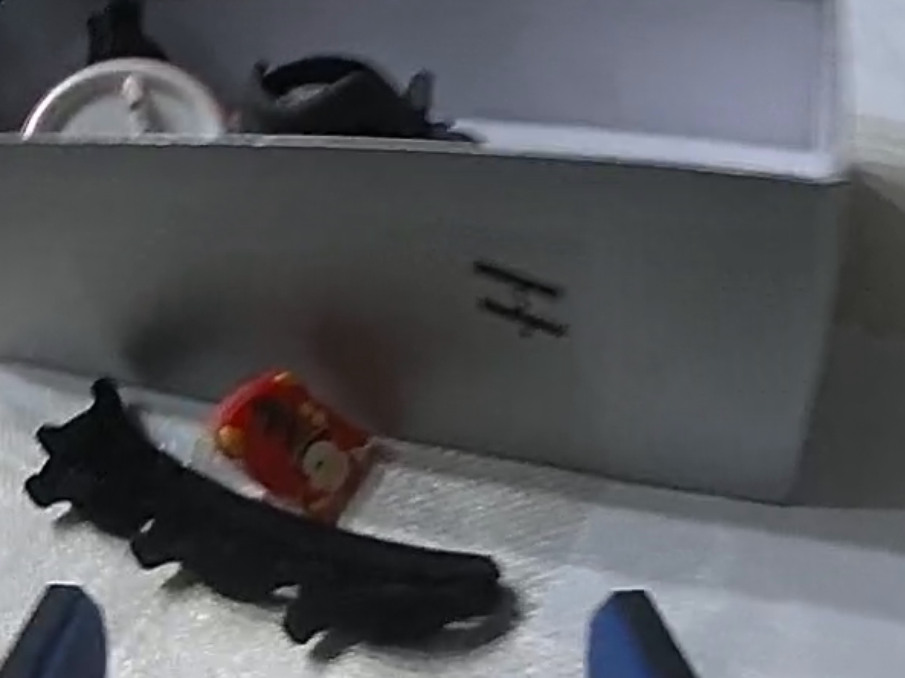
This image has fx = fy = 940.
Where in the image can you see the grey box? (x=405, y=277)
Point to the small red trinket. (x=293, y=442)
